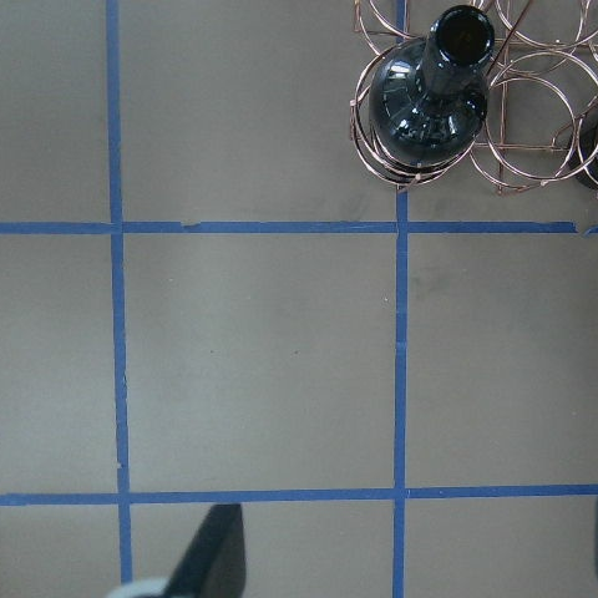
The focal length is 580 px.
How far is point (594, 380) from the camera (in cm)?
51.9
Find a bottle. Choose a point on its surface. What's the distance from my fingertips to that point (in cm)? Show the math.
Where the fingertips would meet: at (416, 511), depth ≈ 16.0 cm
Bottle: at (429, 90), depth ≈ 29.3 cm
Ahead = object depth - fingertip depth = 29.3 - 16.0 = 13.3 cm
Right of the fingertips ≈ 1.5 cm
Down from the fingertips ≈ -16.4 cm
Total distance = sqrt(ahead^2 + right^2 + down^2) = sqrt(13.3^2 + 1.5^2 + (-16.4)^2) = 21.2 cm
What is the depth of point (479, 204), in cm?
50.2
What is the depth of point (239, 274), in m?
0.50
